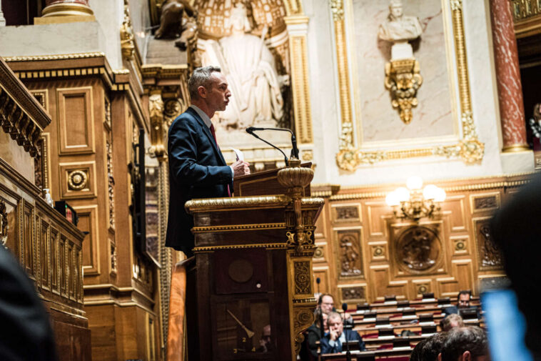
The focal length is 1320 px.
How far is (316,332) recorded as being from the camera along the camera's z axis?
13751 mm

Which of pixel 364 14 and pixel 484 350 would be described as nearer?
pixel 484 350

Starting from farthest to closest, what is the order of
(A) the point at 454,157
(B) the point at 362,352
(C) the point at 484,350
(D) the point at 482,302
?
1. (A) the point at 454,157
2. (B) the point at 362,352
3. (C) the point at 484,350
4. (D) the point at 482,302

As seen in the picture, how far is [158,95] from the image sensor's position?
1568cm

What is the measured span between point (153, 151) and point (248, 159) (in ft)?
25.7

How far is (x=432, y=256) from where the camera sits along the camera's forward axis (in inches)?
875

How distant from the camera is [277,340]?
567 cm

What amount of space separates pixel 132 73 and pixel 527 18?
11.8m

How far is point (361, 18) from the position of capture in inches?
927

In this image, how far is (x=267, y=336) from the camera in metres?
5.67

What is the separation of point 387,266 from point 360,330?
6515 mm

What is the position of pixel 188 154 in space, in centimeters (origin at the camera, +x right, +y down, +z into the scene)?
(-38, -12, 610)

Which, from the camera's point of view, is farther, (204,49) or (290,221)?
(204,49)

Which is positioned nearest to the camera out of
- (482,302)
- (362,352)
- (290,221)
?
(482,302)

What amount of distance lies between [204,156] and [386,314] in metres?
12.8

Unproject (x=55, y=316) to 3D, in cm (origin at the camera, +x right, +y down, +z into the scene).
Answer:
(-121, 77, 745)

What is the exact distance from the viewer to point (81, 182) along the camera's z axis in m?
11.6

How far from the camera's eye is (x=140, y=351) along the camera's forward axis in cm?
1209

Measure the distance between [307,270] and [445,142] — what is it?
17091 millimetres

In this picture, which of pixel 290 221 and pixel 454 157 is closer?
pixel 290 221

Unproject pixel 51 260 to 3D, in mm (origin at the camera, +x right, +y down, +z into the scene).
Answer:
(-1325, 483, 7965)

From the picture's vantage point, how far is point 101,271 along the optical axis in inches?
449

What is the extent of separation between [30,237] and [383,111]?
647 inches
